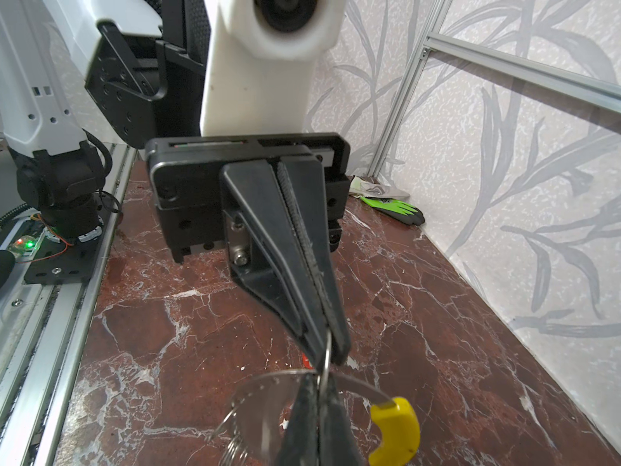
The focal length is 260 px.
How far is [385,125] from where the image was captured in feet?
2.84

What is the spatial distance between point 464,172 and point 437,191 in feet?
0.28

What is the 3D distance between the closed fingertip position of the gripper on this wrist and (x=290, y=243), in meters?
0.05

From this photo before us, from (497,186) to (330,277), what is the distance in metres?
0.65

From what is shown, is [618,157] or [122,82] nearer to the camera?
[122,82]

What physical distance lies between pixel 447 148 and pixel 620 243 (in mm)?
384

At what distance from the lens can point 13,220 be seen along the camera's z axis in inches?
16.58

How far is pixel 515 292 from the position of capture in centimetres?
55.2

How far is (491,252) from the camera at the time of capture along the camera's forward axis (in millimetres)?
595

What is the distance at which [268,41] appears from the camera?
9.1cm

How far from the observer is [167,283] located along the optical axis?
1.353 ft

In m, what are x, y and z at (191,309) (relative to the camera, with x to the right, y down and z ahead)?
(-0.176, 0.106, 0.390)

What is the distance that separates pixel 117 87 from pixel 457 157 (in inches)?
28.04

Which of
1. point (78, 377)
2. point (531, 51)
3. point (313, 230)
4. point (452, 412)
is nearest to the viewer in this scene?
point (313, 230)

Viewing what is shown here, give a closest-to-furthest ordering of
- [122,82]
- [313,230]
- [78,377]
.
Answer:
1. [313,230]
2. [122,82]
3. [78,377]

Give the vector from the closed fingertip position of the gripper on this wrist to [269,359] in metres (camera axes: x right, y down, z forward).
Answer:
(-0.057, 0.114, 0.270)

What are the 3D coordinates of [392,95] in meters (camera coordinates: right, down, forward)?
(0.255, -0.399, 0.814)

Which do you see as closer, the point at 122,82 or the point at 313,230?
the point at 313,230

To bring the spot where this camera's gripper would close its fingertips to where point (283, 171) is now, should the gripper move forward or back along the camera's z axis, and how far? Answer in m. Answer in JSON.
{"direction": "forward", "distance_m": 0.022}

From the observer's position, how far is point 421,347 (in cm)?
44.1

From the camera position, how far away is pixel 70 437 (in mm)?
260

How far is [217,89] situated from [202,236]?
0.215 feet

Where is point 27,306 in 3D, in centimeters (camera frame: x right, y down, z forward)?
(-35.8, 8.7, 33.5)

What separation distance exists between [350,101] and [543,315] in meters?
0.68

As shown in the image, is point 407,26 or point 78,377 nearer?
point 78,377

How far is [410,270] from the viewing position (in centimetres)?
58.5

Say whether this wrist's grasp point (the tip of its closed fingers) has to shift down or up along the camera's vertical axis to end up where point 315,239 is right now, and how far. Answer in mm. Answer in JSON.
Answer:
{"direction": "up", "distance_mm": 49}
